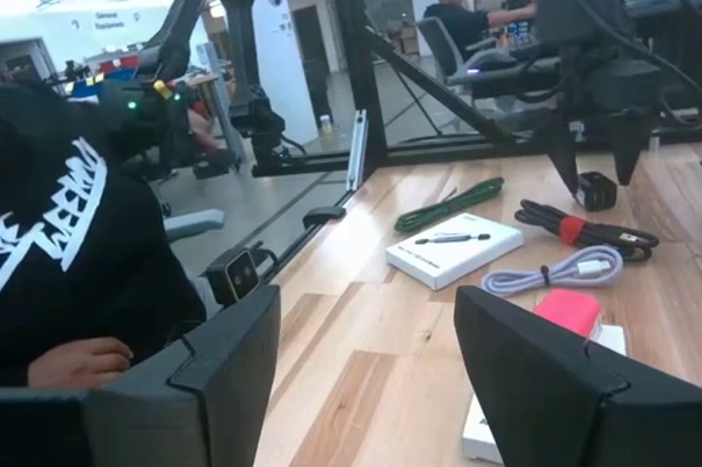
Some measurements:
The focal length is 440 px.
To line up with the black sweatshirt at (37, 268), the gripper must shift left.
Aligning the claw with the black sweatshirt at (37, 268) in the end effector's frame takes 28.1 cm to the left and 12.5 cm down.
